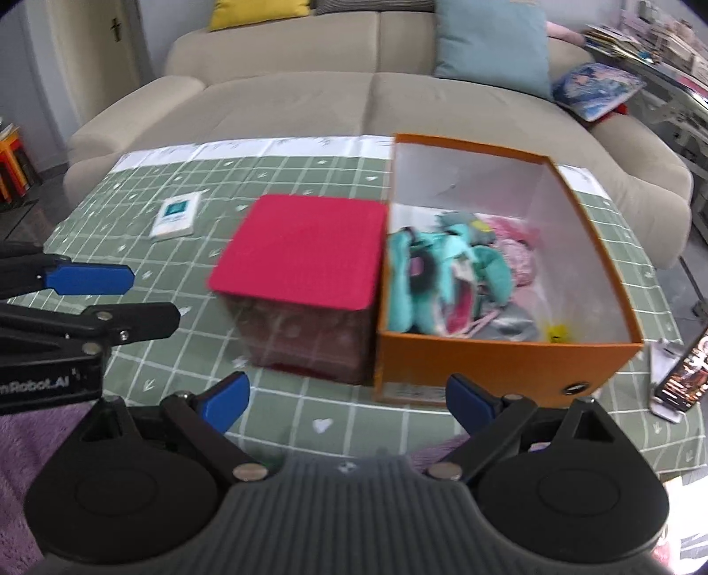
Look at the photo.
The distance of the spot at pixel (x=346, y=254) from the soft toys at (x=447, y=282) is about 3 inches.
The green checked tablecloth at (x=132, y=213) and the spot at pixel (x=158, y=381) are 14 inches apart.
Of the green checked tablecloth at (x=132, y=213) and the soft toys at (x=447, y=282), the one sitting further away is the green checked tablecloth.
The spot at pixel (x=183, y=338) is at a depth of 13 inches.
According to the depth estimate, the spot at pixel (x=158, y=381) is 12 inches from the camera.
